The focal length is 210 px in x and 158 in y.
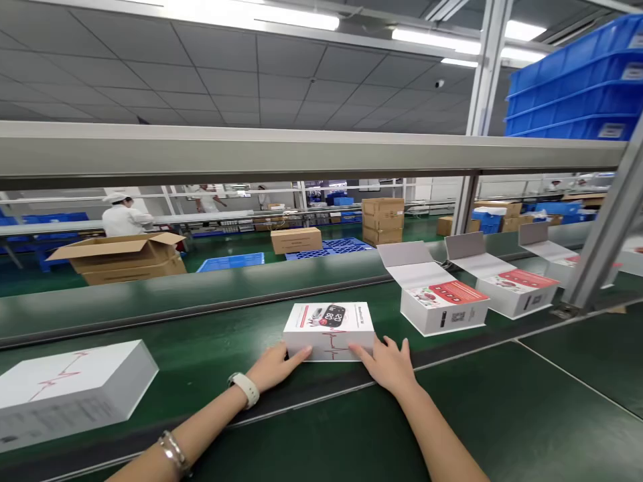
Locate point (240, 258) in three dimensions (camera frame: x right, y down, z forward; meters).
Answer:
(-0.590, 0.167, 1.565)

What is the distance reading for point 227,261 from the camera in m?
1.576

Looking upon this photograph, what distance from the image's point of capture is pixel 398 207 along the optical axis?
111.25 inches

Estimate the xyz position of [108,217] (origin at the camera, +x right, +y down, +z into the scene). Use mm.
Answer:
(-2281, -342, 2341)

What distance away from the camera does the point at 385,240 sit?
2.983 meters

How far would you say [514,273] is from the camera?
22.28 inches

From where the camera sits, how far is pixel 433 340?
48.3 cm

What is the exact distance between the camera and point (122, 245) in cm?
181.6

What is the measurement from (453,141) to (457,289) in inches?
17.36

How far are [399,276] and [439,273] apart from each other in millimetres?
124

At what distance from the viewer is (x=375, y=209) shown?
286.0 centimetres

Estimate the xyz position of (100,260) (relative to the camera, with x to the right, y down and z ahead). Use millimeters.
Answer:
(-1862, 219, 1847)

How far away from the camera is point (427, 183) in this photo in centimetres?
517.7

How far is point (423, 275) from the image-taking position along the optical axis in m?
0.566
